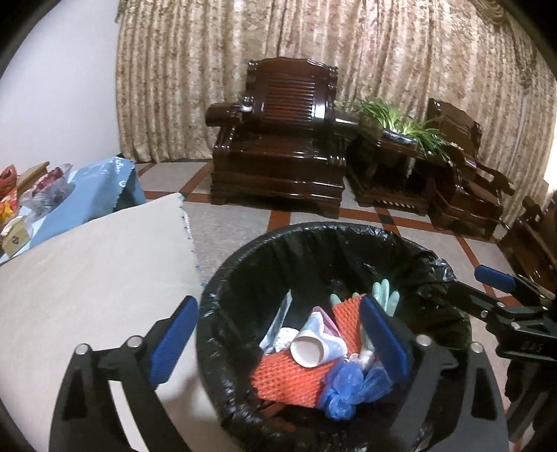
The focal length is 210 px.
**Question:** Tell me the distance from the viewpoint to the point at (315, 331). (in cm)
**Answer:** Maybe 25.7 centimeters.

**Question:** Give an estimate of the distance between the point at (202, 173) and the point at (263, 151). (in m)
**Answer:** Straight line: 0.826 meters.

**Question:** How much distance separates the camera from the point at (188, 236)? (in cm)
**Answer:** It's roughly 37.0 centimeters from the lens.

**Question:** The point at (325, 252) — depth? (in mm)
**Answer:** The camera is 341 millimeters from the point at (325, 252).

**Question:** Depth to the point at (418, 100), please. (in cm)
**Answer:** Depth: 130.0 centimeters.

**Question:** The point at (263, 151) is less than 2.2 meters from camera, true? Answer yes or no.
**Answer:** Yes.

